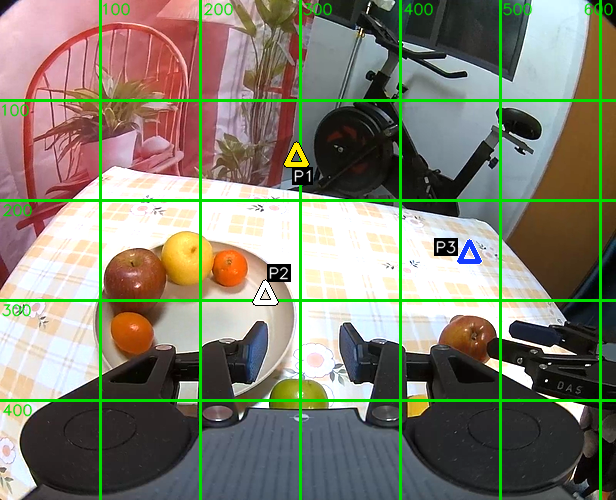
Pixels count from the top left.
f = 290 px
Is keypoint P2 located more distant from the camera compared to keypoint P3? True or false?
False.
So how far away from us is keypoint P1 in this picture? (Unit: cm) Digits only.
157.8
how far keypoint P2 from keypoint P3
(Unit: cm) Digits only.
40.3
